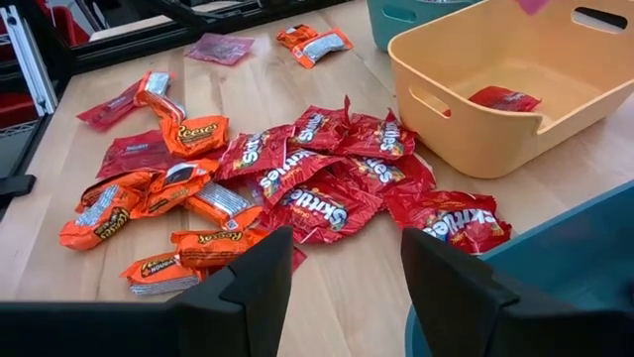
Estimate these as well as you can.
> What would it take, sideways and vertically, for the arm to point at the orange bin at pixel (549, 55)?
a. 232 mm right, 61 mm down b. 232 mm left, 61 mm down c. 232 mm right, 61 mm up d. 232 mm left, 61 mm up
c
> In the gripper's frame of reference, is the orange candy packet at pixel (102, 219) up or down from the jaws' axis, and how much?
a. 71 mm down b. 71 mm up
a
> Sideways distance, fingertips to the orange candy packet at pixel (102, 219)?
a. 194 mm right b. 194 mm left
b
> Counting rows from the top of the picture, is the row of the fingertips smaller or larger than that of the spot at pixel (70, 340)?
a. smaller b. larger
a
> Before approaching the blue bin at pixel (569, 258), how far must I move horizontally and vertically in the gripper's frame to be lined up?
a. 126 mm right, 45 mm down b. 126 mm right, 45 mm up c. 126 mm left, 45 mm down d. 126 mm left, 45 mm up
a
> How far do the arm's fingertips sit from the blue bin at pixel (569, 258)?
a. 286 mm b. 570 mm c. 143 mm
c
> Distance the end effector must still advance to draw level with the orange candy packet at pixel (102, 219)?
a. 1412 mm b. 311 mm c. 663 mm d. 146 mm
d
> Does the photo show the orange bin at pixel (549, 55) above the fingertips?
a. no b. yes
b
